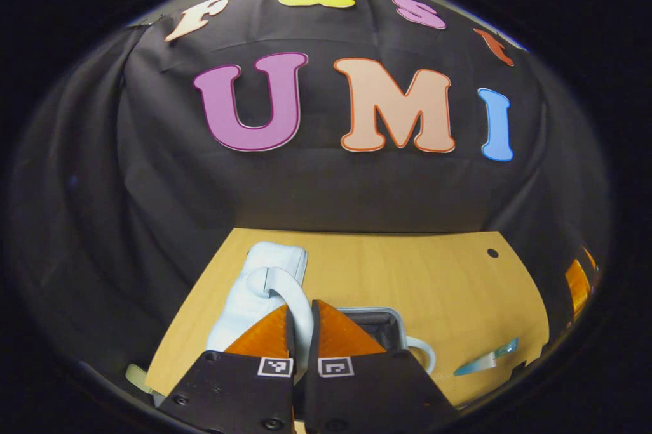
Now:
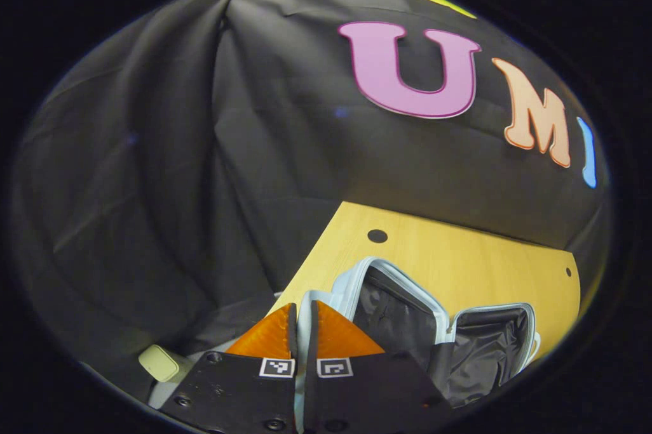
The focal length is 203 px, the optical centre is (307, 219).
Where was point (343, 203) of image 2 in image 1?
[234, 229]
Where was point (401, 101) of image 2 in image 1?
[242, 140]
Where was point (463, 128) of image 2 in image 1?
[300, 150]
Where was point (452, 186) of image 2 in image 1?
[311, 200]
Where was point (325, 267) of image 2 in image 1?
[210, 284]
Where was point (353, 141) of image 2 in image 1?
[219, 180]
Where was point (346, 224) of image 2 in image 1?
[230, 249]
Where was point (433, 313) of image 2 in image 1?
hidden
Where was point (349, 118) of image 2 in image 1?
[211, 162]
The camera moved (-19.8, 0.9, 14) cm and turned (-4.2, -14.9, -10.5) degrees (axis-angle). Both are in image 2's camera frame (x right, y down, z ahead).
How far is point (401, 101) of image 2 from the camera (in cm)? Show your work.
Match in image 1: (242, 140)
Lens distortion: too large to triangulate
Depth: about 33.9 cm
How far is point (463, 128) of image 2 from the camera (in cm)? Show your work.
Match in image 1: (300, 150)
Lens distortion: too large to triangulate
Depth: about 30.7 cm
